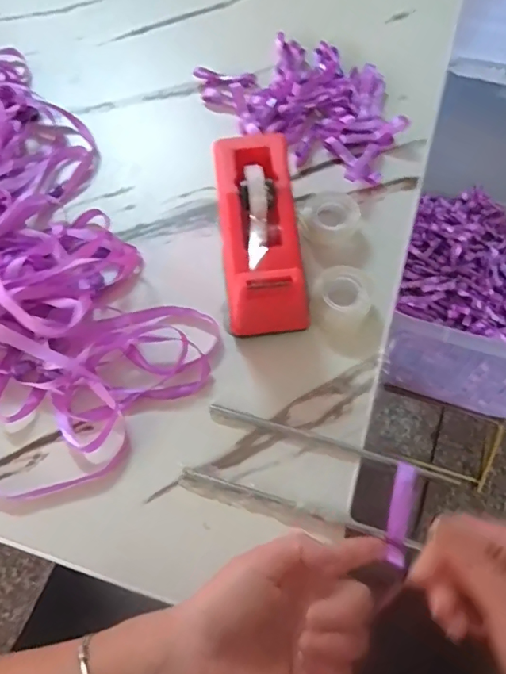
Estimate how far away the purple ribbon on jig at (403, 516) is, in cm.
33.1
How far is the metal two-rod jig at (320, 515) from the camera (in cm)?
34.5
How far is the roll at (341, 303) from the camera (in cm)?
39.3
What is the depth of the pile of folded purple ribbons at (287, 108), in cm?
49.4
